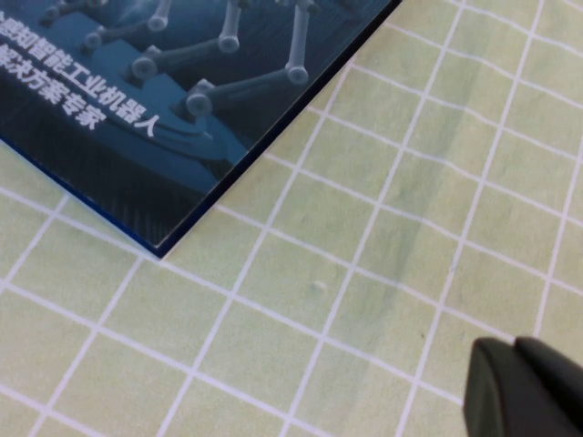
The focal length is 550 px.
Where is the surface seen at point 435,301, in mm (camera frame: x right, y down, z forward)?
(74, 34, 273)

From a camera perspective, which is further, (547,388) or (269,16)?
(269,16)

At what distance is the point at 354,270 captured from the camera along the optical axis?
10.77 inches

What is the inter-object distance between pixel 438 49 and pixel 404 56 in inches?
0.96

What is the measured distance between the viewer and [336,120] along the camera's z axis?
310 millimetres

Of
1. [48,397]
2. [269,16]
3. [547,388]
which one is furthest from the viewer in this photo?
[269,16]

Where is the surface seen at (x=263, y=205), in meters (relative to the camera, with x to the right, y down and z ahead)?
(-0.012, -0.014, 0.282)

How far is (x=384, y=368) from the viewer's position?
256 millimetres

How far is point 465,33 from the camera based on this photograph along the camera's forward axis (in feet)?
1.15

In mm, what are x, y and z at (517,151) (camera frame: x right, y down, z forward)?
(133, -47, 318)

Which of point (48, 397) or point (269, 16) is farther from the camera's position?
point (269, 16)

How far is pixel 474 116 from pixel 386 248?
0.349ft

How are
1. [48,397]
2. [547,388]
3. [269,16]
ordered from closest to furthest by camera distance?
[547,388] < [48,397] < [269,16]

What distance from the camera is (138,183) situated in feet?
0.89

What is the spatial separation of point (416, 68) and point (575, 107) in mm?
100

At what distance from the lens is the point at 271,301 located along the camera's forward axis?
26.1 cm

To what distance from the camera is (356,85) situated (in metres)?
0.32

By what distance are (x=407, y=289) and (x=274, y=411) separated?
0.09m

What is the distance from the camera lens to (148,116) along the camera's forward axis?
28.5 centimetres

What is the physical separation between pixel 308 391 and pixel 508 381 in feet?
0.54

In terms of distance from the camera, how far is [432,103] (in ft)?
1.06
